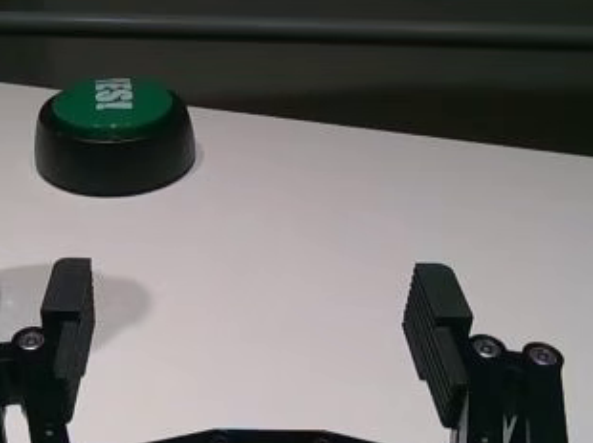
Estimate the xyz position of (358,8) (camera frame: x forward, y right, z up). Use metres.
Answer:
(0.920, 0.073, 0.259)

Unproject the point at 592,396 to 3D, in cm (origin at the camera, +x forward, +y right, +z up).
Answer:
(28.9, 10.5, -6.3)

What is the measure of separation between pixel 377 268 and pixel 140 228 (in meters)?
0.112

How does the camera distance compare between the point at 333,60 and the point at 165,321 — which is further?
the point at 333,60

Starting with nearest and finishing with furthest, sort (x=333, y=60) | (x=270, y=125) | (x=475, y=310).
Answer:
(x=475, y=310) → (x=270, y=125) → (x=333, y=60)

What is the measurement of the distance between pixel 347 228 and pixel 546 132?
2.296ft

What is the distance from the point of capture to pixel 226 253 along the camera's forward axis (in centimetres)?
34.6

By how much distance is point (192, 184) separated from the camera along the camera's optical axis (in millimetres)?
394

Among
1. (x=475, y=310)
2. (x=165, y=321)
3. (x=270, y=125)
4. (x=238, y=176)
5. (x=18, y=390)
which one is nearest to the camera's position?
(x=18, y=390)

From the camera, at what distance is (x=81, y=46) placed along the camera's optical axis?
0.958 metres

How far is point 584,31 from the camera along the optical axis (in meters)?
0.729

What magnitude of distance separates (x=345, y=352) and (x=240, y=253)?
7.6 centimetres

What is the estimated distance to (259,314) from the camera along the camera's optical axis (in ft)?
1.024

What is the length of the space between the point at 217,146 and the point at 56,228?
11.6 centimetres

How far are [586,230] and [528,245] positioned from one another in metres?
0.036

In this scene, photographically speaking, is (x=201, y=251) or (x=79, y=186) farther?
(x=79, y=186)

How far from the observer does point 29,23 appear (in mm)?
719

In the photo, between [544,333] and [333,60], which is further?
[333,60]

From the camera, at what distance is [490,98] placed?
3.194 ft

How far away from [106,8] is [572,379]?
2.591ft

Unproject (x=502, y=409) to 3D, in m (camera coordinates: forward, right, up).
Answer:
(0.142, 0.036, -0.034)

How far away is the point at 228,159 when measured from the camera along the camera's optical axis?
1.376ft

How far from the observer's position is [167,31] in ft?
2.363
